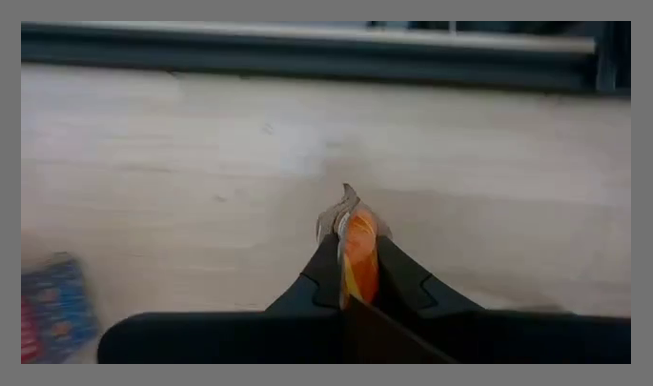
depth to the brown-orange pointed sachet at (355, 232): 3.9 inches
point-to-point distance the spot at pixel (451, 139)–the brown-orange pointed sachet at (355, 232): 4.7 inches
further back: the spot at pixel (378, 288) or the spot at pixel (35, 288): The spot at pixel (35, 288)
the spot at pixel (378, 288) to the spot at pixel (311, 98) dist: 5.5 inches
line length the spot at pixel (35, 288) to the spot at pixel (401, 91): 9.8 inches
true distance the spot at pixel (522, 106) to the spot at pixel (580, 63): 1.2 inches
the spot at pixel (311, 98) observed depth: 7.5 inches
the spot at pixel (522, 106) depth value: 7.1 inches
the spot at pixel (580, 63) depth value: 6.4 inches
